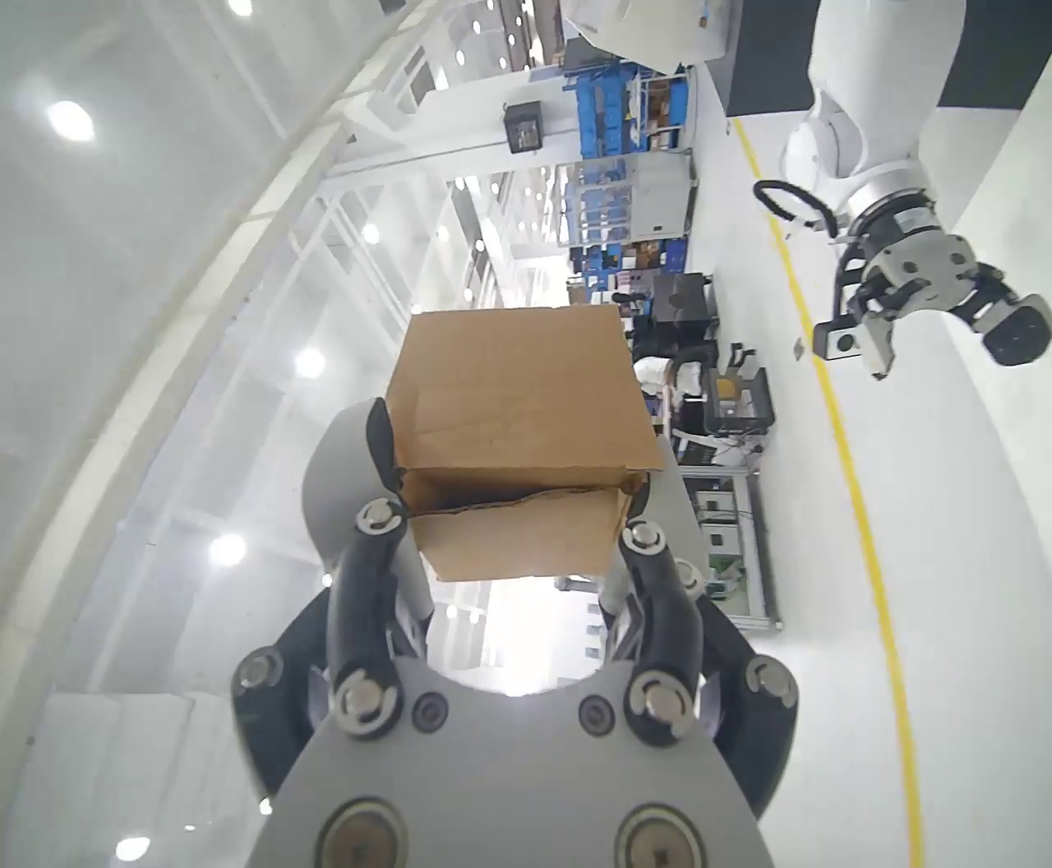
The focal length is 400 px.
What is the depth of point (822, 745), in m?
1.98
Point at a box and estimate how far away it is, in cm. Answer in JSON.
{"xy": [520, 420], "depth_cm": 11.4}
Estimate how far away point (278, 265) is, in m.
5.36
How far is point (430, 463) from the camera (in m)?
0.11
